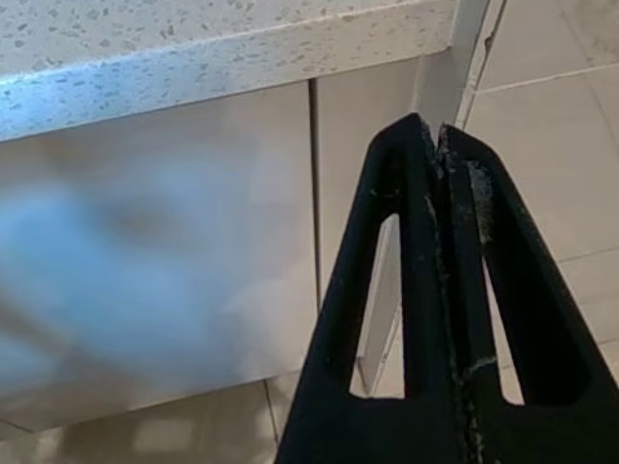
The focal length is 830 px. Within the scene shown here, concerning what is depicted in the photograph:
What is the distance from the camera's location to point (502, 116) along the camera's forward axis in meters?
0.35

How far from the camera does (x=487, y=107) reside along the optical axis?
34.2 cm

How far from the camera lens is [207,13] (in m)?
0.29

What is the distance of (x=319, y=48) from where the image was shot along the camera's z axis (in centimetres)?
30.3

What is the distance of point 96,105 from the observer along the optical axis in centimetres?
30.9

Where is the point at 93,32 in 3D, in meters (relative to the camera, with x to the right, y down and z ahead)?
(-0.075, -0.069, 0.291)

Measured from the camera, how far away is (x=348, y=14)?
291 millimetres

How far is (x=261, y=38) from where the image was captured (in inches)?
11.52

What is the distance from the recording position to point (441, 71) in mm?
336

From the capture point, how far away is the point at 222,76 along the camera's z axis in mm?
308
